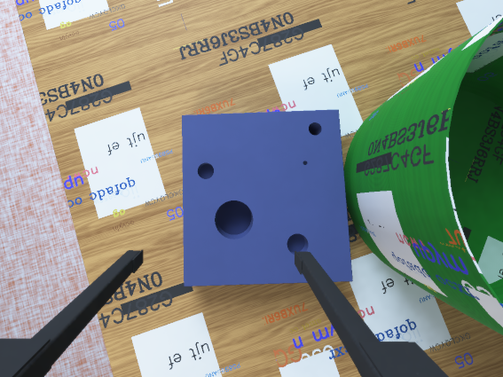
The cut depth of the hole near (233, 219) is 3 cm.
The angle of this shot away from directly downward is 4°.
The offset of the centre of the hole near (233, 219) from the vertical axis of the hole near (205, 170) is 6 cm.
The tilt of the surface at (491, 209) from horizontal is 0°.
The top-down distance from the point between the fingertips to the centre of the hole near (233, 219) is 2 cm.
